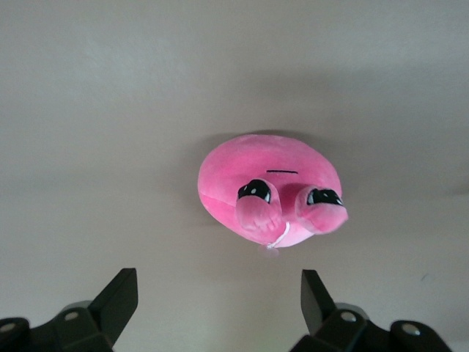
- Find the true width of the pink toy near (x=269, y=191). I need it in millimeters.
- approximately 172 millimeters
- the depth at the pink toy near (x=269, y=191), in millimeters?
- approximately 284 millimeters
